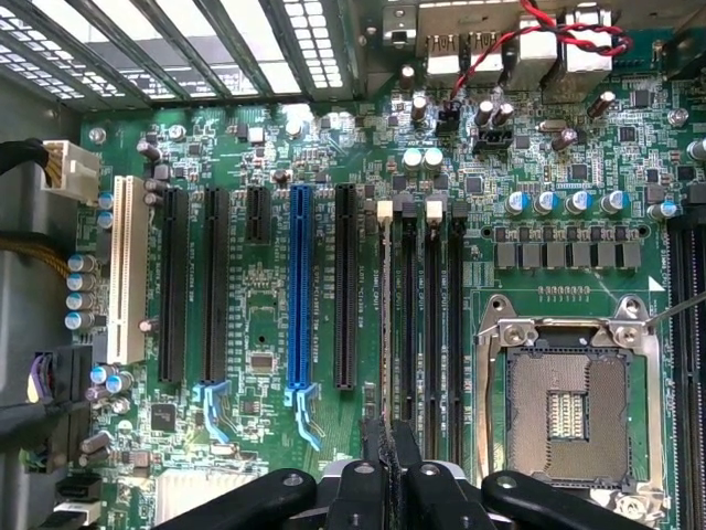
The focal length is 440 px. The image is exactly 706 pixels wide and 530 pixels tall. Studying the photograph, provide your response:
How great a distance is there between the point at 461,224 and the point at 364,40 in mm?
87

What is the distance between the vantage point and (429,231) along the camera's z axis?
0.623 feet

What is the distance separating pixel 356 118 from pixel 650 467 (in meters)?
0.20

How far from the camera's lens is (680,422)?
179mm

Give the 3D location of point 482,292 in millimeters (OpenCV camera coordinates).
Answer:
(58, 10, 193)

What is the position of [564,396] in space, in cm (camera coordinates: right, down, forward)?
(9.1, 5.5, 18.6)

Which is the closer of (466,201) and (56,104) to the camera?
(466,201)

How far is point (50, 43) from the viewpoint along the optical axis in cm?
16.0

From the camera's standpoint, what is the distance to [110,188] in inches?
8.37

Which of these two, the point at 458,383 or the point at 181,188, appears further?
the point at 181,188

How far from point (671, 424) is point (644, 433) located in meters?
0.01

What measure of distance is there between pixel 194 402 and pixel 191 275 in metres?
0.06

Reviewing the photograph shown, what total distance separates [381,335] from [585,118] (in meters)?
0.13

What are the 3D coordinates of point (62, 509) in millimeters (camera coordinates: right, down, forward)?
(-134, 111, 198)

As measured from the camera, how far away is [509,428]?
0.19 m

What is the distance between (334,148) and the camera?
0.20 m

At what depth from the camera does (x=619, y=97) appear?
19.2cm

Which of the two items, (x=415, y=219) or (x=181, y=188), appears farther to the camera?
(x=181, y=188)

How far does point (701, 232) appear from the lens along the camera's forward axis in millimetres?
181

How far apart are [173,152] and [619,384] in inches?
9.03

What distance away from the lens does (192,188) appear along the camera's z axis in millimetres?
210
